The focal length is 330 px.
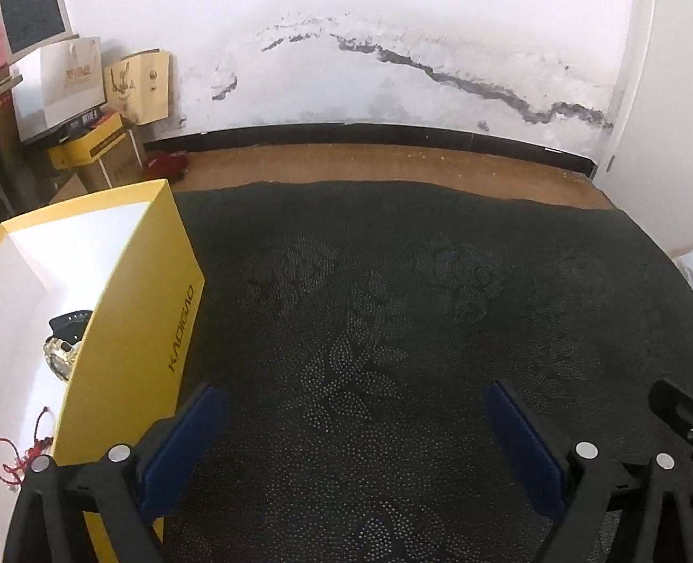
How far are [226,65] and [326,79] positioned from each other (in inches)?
17.94

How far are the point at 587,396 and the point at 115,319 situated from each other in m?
0.332

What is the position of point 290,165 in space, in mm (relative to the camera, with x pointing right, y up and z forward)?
(-238, 491, 1308)

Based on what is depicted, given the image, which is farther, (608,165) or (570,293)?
(608,165)

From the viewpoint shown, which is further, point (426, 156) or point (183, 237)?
point (426, 156)

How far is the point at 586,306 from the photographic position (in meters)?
0.265

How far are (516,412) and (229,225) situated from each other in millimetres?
321

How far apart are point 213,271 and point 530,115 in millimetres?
1654

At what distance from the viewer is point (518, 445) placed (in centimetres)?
7.8

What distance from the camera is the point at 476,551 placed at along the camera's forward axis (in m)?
0.136

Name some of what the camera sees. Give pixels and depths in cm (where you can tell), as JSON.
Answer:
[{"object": "dark patterned cloth", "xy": [402, 351], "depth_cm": 23.5}, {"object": "yellow box", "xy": [137, 319], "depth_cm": 15.6}, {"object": "cracked white wall", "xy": [402, 44], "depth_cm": 109.7}, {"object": "red string bracelet", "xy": [18, 457]}, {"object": "gold watch", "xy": [61, 356]}]

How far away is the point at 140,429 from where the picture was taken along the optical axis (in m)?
0.142

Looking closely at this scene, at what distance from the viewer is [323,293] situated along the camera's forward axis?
270 millimetres

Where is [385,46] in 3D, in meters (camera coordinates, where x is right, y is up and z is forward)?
(0.159, 0.994, 1.106)

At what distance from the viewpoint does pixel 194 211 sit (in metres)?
0.350

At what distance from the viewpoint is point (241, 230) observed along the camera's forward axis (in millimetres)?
324

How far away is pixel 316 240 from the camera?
0.314m
